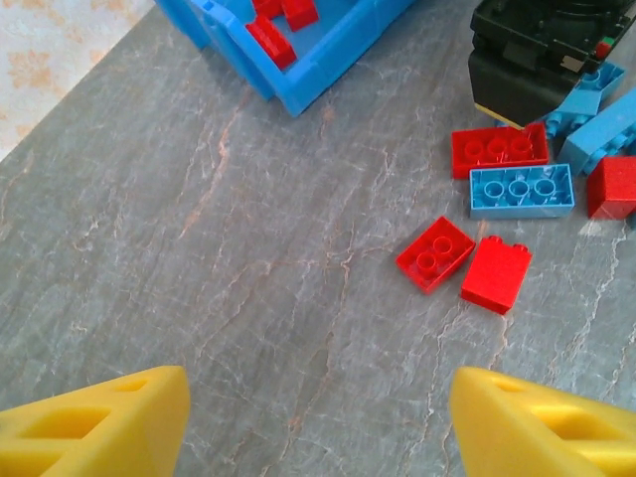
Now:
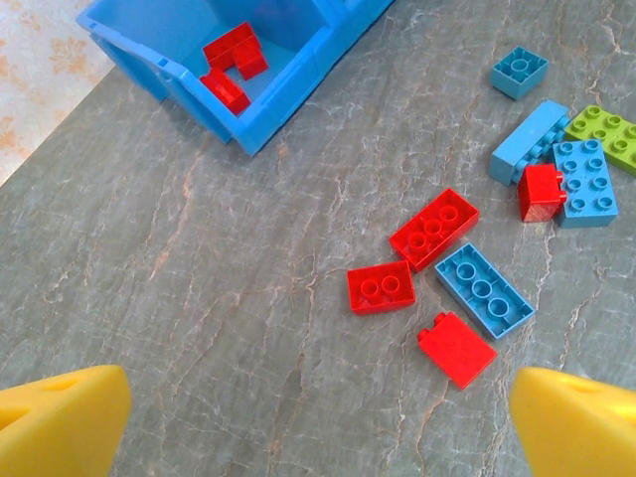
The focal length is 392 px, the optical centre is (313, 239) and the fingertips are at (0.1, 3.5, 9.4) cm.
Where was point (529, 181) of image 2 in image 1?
[605, 173]
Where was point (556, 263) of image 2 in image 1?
[622, 270]
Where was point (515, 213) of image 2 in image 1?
[581, 208]
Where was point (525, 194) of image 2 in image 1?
[597, 188]
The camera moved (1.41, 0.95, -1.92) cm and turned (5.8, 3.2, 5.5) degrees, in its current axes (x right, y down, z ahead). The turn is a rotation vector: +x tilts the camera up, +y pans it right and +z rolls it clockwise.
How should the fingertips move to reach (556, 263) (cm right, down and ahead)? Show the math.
Match in image 1: (622, 270)
Lens distortion: small
Without the rotation = (622, 270) rotated by (-5.8, -3.2, -5.5) degrees = (594, 280)
Shift in x = 594 - 556 = 38 px
Pixels from centre = 594 - 313 = 281 px
Depth = (focal length * move right - pixels from centre * move ahead) / shift = (392 * 1.41 - 281 * (-1.92)) / 38 = (552.72 - (-539.52)) / 38 = 1092.24 / 38 = 28.7 cm
Right of the camera ~ 18.0 cm
Down from the camera ~ 1.8 cm
From the fingertips = (right, down, depth) - fingertips = (18.0, 1.8, 28.7) - (0.1, 3.5, 9.4) = (17.9, -1.7, 19.3) cm
Is that point where the fingertips would close? no
